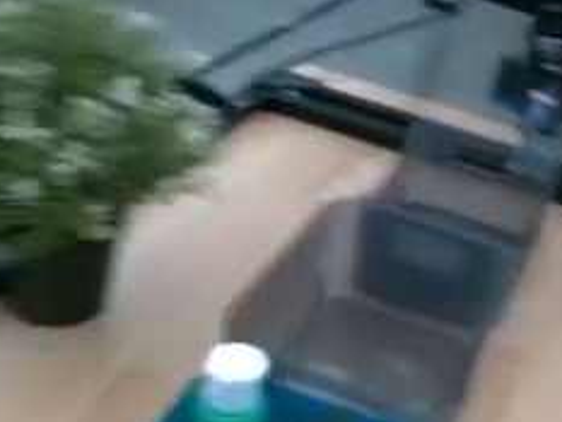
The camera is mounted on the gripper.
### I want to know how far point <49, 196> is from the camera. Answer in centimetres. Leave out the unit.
43

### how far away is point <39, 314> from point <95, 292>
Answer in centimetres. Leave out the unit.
4

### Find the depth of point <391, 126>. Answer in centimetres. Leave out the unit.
86

